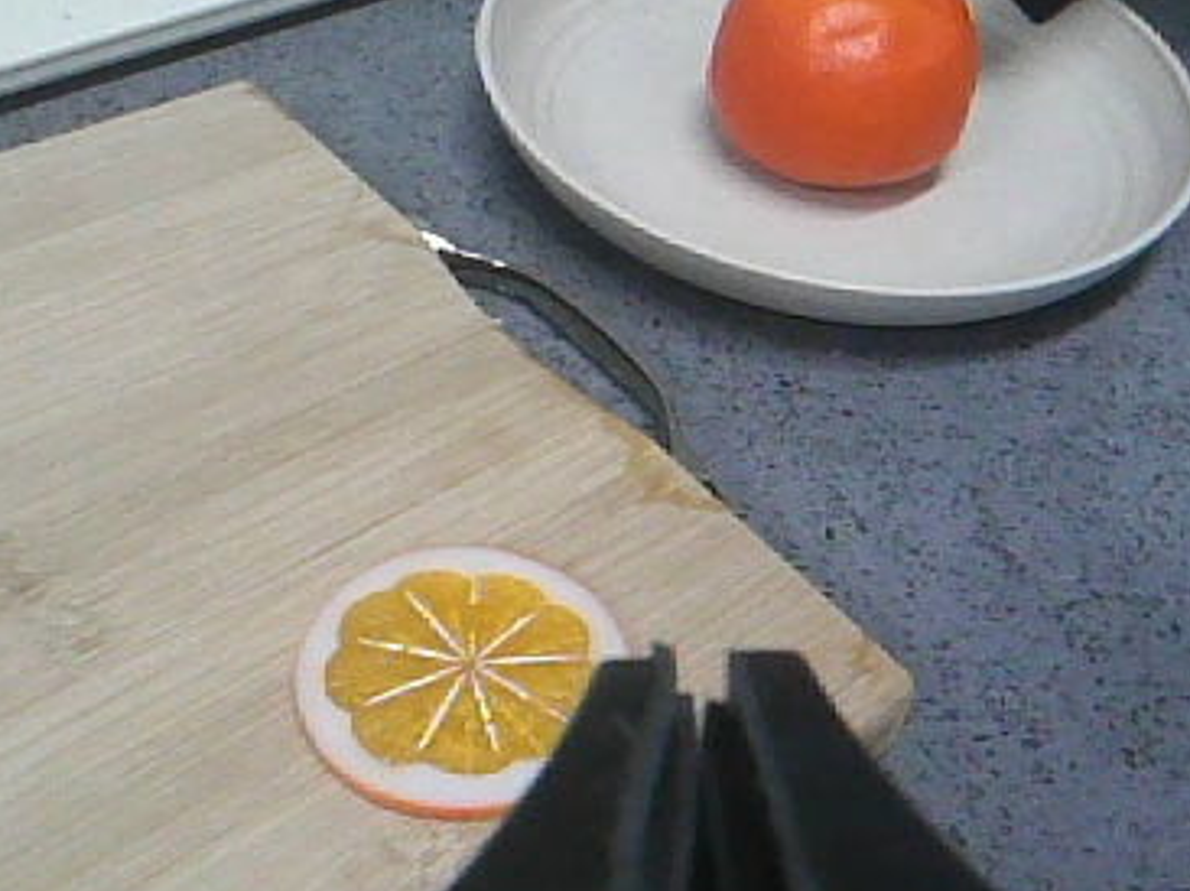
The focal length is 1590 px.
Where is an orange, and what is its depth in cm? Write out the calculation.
Pixel: (843, 53)
Edges: (716, 32), (975, 97)
Size in pixels = √((975 - 716)² + (97 - 32)²) = 267 px
True size ≈ 7.0 cm
Depth = focal length · true size / size in pixels = 1590 · 7.0 / 267 = 41.7 cm
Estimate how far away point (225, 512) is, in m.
0.307
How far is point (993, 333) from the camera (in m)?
0.403
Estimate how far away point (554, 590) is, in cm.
29.8
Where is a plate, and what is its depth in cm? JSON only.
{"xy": [1074, 167], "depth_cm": 45.9}
